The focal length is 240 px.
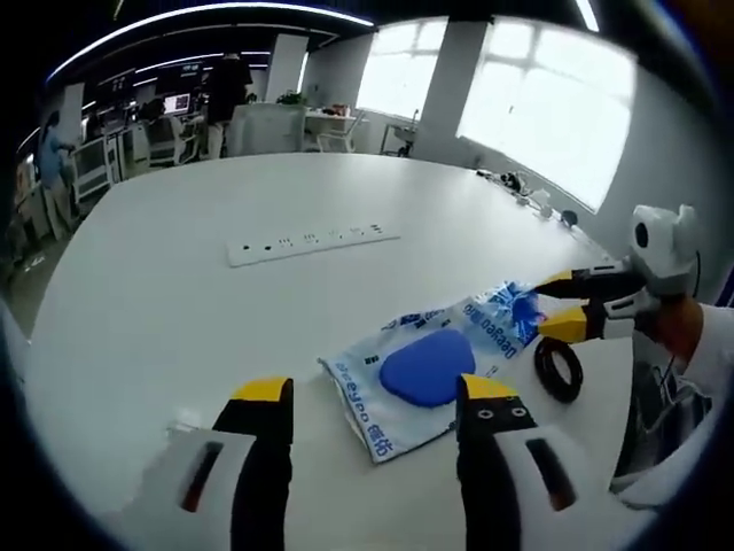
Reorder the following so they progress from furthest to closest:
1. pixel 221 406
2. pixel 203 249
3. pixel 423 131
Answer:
1. pixel 423 131
2. pixel 203 249
3. pixel 221 406

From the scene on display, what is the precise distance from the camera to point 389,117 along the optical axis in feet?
10.23

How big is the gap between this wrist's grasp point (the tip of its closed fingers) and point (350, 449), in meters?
0.10

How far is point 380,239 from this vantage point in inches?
16.35

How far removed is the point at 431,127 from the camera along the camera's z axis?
2.59 meters

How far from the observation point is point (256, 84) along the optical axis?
3.62 meters

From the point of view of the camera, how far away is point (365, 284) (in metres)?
0.32

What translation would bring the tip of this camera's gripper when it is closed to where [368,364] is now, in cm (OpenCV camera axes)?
(-0.3, 3.5, 9.4)

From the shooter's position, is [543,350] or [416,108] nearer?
[543,350]

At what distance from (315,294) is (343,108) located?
3651 mm

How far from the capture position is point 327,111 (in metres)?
2.92

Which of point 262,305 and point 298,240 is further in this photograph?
point 298,240

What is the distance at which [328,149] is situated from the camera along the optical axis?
2.39 meters

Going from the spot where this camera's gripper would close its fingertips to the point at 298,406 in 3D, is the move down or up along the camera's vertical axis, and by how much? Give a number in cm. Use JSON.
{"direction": "down", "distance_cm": 6.4}

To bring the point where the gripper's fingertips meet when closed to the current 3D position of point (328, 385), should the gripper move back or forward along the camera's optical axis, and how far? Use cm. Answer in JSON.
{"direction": "forward", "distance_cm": 7.7}

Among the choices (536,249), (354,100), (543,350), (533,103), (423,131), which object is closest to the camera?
(543,350)

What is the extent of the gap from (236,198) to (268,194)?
73 millimetres

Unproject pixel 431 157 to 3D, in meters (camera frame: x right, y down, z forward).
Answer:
(0.716, -1.457, 2.740)

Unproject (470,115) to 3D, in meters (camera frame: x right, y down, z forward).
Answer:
(1.087, -1.792, 2.153)

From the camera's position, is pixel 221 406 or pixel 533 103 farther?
pixel 533 103

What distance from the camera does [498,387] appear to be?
92 millimetres

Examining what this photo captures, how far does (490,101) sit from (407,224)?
2542 mm

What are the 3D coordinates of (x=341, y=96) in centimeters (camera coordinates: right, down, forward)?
(-69.5, -364.2, 398.4)

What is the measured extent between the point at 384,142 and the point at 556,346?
3.17 m

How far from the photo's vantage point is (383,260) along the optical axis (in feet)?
1.22

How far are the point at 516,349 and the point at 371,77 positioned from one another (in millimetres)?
4590

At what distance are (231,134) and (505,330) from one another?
60.33 inches
